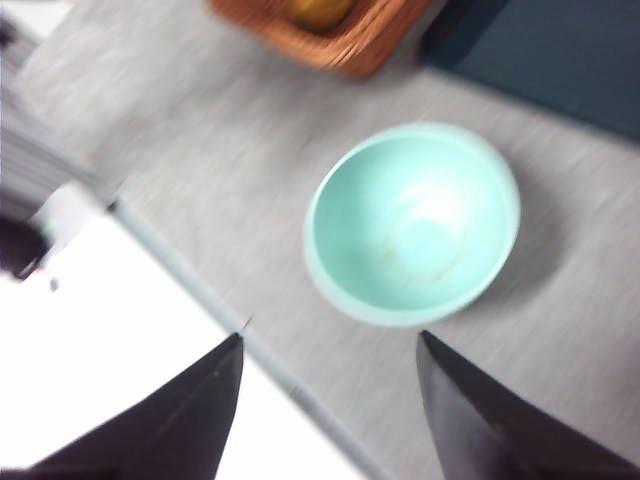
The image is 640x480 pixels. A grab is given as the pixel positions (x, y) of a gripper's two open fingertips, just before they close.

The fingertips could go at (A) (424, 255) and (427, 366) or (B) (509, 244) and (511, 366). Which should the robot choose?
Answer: A

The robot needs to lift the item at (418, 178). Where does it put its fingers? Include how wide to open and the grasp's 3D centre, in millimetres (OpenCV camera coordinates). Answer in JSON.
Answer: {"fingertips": [[319, 293], [378, 256]], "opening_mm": 46, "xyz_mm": [14, 24, 294]}

